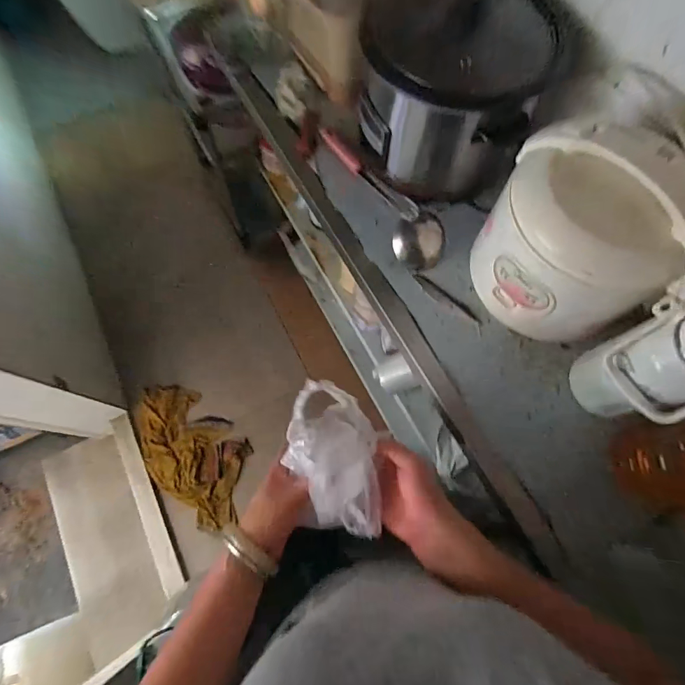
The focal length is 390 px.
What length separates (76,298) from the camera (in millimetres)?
1387

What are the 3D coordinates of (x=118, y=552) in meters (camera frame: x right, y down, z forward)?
(-0.762, 0.715, 1.326)

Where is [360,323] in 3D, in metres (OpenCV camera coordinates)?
(0.043, -0.044, 0.931)

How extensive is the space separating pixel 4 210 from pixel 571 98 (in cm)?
163.8

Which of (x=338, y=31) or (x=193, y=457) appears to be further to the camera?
(x=193, y=457)

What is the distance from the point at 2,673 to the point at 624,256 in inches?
67.41

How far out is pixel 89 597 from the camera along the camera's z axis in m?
1.251

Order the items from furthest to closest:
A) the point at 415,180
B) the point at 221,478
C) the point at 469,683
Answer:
the point at 221,478 > the point at 415,180 > the point at 469,683

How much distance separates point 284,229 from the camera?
1.302m

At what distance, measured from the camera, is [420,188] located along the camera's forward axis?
66.3cm

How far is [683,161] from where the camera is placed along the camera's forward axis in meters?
0.440

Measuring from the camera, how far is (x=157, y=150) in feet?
5.669

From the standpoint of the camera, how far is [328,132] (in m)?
0.710

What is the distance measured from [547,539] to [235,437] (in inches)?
41.43

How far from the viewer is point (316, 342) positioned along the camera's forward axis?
1.392 metres

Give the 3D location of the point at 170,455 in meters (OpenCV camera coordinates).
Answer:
(-0.569, 0.374, 1.291)

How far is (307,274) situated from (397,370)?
0.589 m

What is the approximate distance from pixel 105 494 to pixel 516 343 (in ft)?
4.664

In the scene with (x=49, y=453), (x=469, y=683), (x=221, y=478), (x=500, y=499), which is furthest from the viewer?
(x=49, y=453)

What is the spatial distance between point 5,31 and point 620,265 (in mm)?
2834

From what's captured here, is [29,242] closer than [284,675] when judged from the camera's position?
No

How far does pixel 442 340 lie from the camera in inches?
23.55
